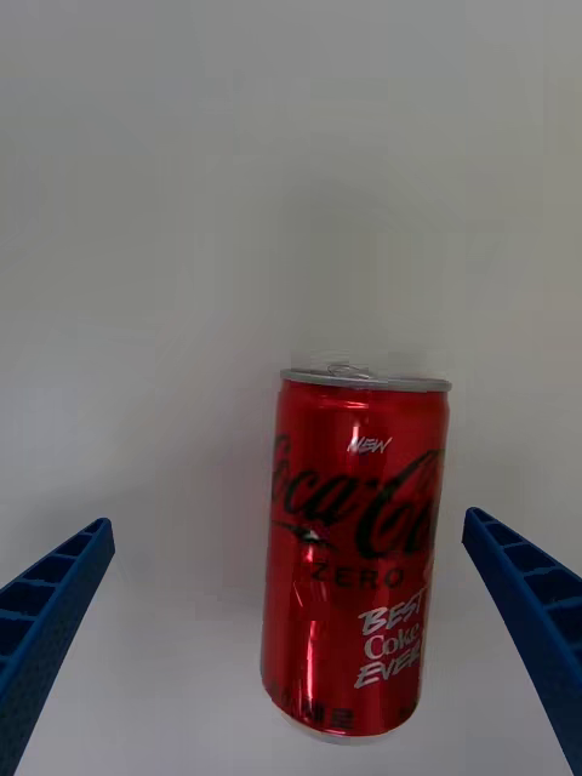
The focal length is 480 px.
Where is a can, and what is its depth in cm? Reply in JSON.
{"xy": [357, 489], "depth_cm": 12.6}
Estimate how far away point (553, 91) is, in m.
0.19
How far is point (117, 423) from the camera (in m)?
0.16
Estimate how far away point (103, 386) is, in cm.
15.4
